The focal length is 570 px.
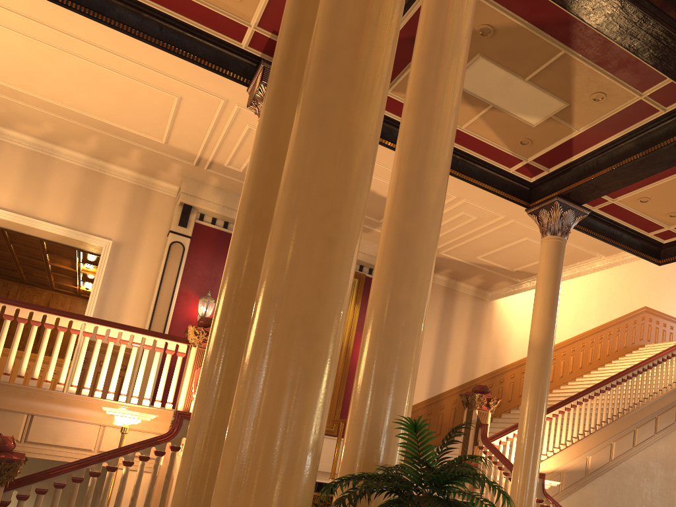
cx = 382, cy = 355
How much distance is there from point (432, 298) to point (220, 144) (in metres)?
6.02

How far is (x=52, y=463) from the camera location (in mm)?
14005

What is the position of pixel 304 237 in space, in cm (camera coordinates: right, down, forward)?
(-29, -43, 206)

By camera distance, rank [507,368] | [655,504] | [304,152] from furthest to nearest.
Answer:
1. [507,368]
2. [655,504]
3. [304,152]

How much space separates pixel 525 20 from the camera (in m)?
5.49

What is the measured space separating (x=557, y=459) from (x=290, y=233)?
27.7 ft

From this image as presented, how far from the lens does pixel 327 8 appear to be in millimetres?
2276

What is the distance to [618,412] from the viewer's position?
10.4m

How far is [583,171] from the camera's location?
7660 mm

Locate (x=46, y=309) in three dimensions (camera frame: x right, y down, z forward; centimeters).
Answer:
(-373, -51, 634)

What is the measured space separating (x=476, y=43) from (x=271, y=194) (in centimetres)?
412

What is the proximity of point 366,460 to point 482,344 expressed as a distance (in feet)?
36.5

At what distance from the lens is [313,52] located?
2266 mm

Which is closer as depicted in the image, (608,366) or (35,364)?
(35,364)

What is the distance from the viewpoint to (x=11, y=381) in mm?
13844

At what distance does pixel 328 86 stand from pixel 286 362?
107 cm

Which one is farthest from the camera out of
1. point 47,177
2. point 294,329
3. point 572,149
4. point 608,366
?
point 608,366

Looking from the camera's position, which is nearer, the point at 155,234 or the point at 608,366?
the point at 155,234

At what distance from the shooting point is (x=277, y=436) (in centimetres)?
194

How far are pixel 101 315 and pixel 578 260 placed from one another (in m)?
8.90

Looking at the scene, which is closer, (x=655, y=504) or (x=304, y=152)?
(x=304, y=152)

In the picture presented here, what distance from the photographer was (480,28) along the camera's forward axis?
566 cm

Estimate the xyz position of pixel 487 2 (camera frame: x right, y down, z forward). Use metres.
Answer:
(0.92, -3.28, 5.32)
